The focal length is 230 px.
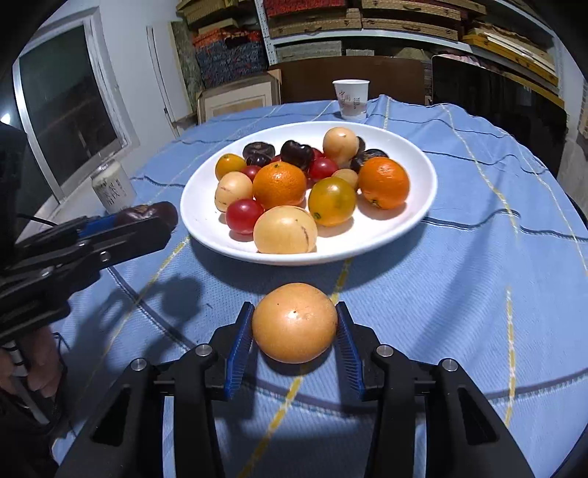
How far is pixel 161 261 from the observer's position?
19.8 cm

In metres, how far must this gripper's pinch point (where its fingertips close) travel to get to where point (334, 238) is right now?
0.068

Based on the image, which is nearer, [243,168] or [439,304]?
[439,304]

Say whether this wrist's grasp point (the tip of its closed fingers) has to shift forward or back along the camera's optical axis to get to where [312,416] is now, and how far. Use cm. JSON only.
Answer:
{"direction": "back", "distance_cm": 3.1}

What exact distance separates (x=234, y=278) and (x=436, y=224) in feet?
0.591

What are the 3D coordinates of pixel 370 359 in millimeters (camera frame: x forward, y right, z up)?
(73, 28, -40)

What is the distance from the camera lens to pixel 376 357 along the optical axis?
7.2 centimetres

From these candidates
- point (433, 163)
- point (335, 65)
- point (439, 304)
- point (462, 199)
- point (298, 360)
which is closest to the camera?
point (298, 360)

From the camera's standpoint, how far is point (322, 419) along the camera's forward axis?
0.316 feet

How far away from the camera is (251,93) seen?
1.124m

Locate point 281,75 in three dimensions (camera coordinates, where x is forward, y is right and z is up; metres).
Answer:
(1.045, -0.083, 1.034)

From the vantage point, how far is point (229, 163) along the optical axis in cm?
22.2

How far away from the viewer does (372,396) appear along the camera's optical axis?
6.2cm

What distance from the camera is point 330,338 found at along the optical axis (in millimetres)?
105

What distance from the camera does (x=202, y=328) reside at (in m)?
0.146

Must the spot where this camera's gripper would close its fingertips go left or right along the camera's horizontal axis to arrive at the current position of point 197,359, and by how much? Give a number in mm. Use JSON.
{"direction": "left", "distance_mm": 37}

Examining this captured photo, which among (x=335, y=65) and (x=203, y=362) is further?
(x=335, y=65)

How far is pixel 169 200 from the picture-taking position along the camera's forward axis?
28.2cm

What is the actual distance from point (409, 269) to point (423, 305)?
0.099ft

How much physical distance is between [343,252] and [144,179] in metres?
0.424

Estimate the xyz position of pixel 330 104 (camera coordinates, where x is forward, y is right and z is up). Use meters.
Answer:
(0.486, 0.089, 0.374)

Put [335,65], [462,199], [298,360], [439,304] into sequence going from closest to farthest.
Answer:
1. [298,360]
2. [439,304]
3. [462,199]
4. [335,65]

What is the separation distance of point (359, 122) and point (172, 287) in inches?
16.68

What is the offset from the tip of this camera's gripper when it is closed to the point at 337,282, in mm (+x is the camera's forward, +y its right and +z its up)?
(26, 28, 14)

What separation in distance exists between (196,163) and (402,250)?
356 mm

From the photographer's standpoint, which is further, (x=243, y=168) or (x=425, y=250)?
(x=243, y=168)

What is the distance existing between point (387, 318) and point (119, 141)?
1.582 metres
